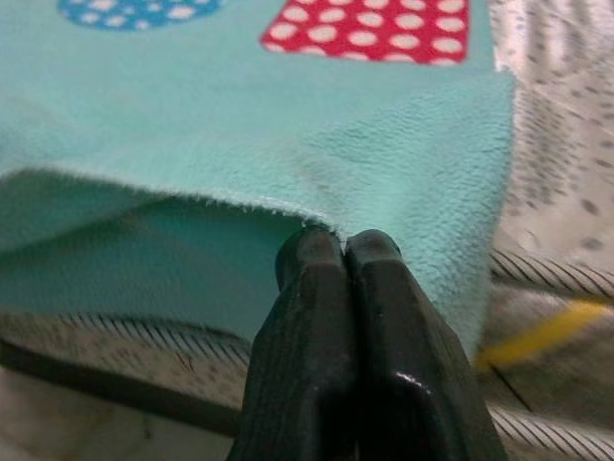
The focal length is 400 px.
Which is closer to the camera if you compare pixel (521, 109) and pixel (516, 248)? pixel (516, 248)
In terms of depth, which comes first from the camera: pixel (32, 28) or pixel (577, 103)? That's pixel (577, 103).
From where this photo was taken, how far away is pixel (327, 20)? Roughly 0.286 m from the viewpoint.
